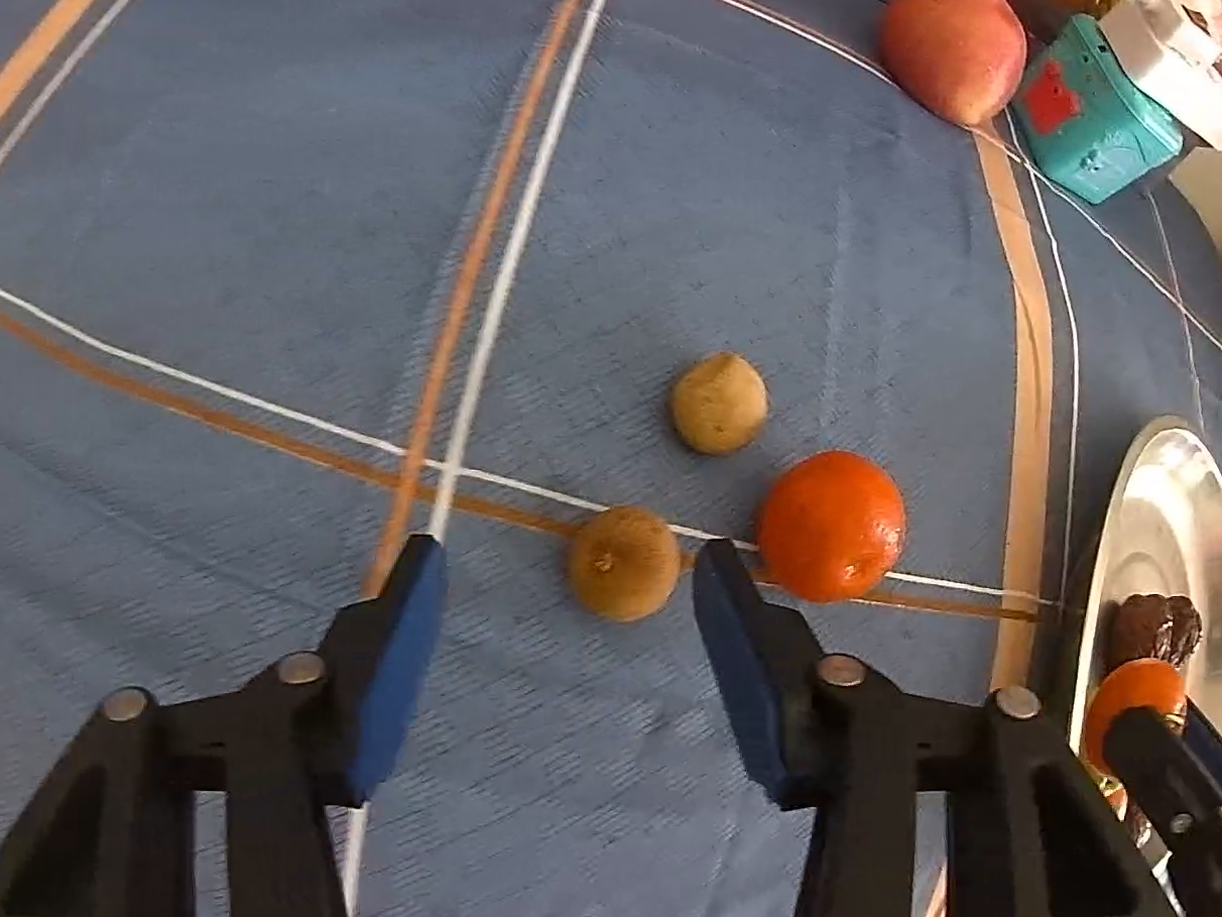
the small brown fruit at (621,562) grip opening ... 2.6 cm.
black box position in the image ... Not in frame.
